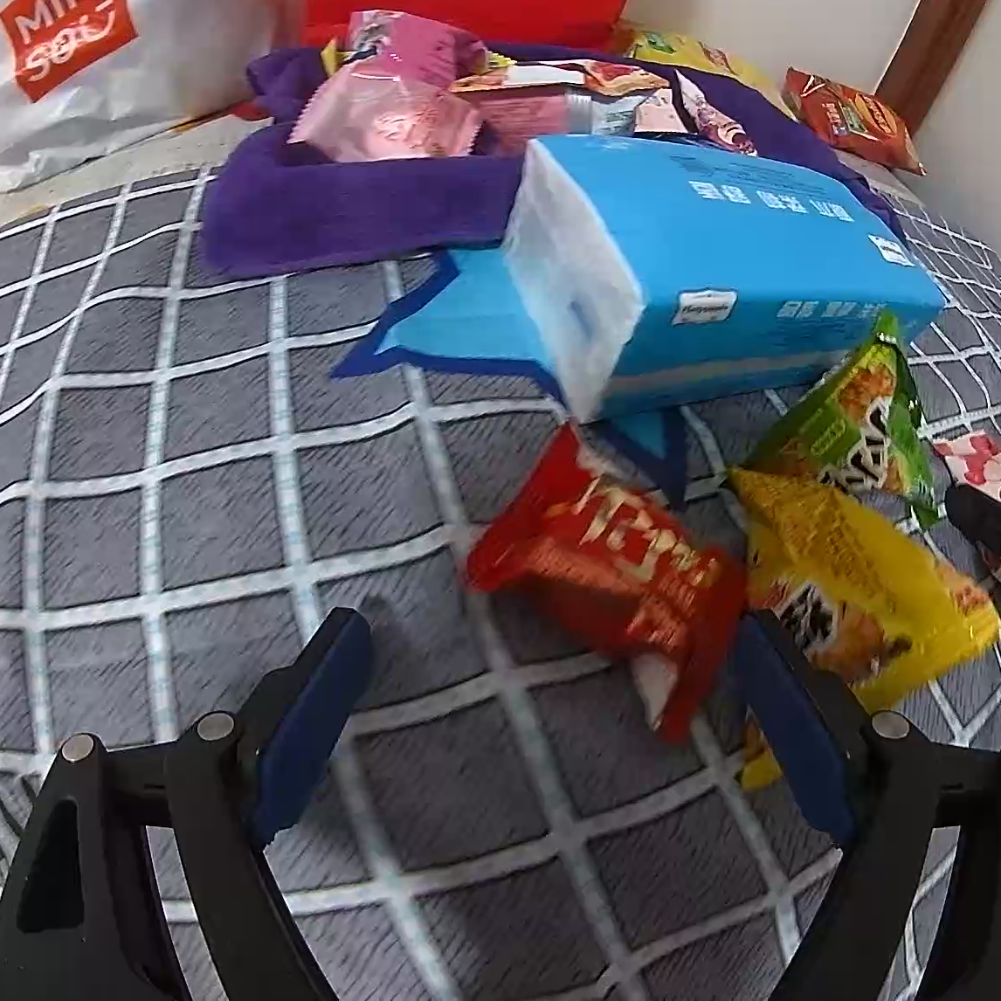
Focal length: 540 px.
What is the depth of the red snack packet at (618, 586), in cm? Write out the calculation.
Physical span: about 3.6 cm
Edge pixels: (577, 640), (675, 515)
Span in the image = sqrt((675 - 577)^2 + (640 - 515)^2) = 159 px
Depth = focal length * physical span / span in the image = 540 * 3.6 / 159 = 12.2 cm
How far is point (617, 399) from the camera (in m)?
0.154
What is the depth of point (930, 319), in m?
0.175
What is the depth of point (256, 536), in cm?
12.1
